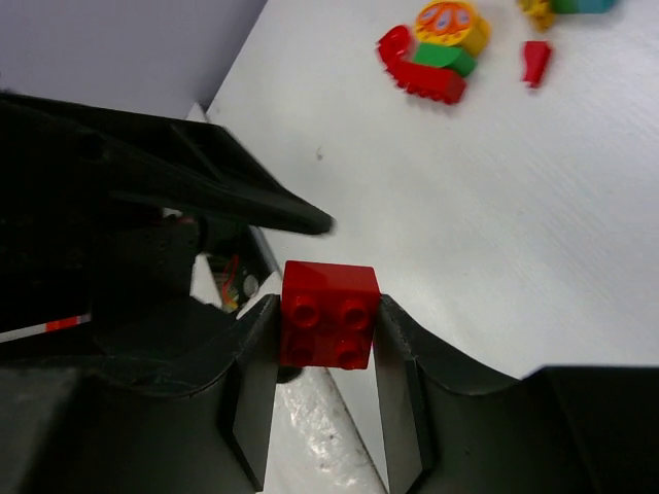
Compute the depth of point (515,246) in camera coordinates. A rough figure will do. Around 0.33 meters
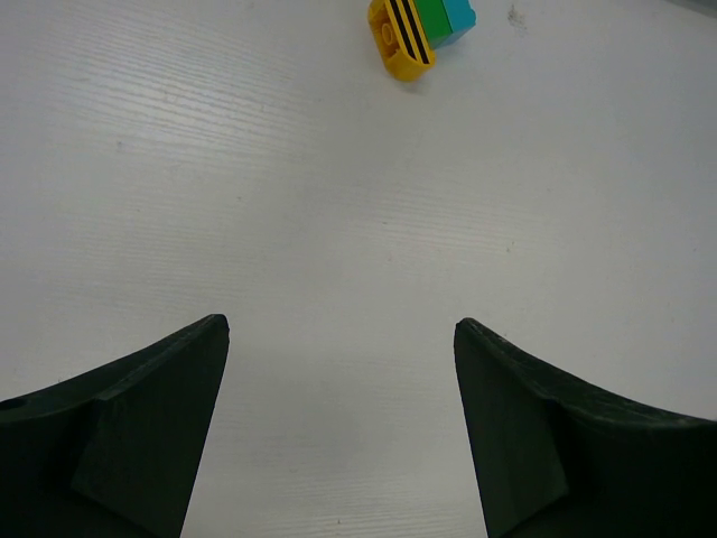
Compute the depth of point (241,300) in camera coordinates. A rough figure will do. Around 0.29 meters
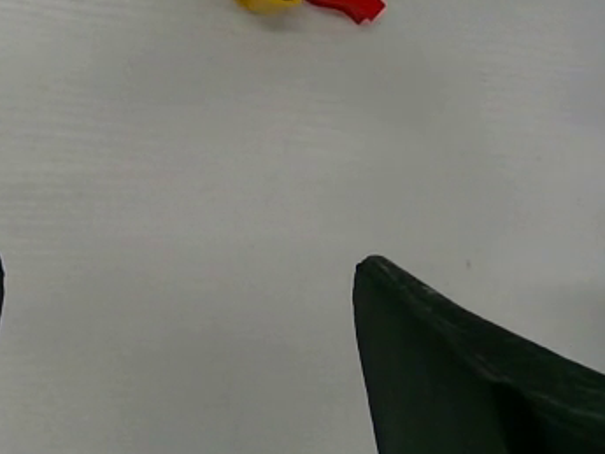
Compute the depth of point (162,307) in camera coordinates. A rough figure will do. Around 0.30 meters
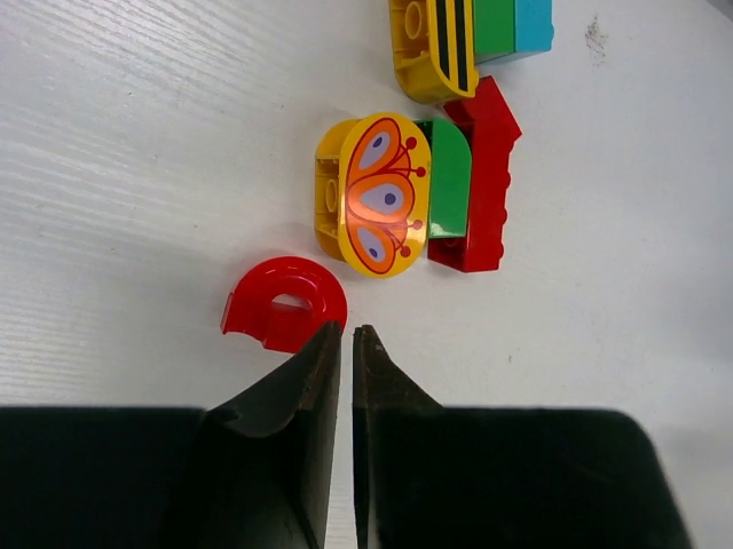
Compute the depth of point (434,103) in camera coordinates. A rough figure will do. Around 0.20 meters
